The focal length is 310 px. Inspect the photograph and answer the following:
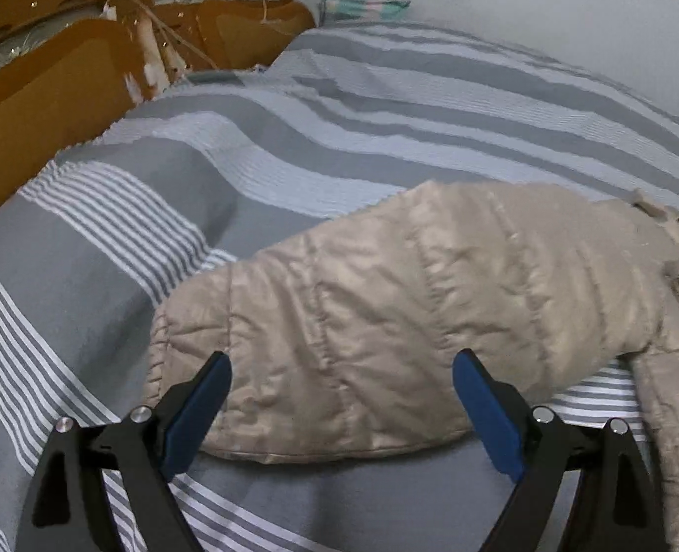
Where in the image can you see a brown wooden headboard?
(43,80)

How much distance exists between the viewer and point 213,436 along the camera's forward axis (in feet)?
0.43

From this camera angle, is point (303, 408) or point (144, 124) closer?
point (303, 408)

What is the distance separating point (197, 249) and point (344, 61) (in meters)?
0.67

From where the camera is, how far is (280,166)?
0.39 meters

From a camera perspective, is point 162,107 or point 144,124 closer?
point 144,124

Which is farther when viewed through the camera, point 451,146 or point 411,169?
point 451,146

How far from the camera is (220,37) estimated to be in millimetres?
645

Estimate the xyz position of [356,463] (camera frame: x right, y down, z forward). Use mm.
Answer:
(9, 104, 146)

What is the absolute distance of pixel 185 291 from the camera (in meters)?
0.17

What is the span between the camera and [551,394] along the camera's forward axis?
0.472ft

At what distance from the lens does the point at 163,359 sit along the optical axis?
0.15 m

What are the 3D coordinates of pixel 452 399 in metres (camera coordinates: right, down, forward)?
(0.056, 0.062, 0.137)

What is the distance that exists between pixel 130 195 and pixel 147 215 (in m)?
0.03

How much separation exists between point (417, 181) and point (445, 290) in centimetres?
26.1

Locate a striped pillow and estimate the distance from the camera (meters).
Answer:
(365, 8), 0.922 meters

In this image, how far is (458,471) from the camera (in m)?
0.14

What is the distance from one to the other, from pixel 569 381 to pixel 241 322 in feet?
0.65

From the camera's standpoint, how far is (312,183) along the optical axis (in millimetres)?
368
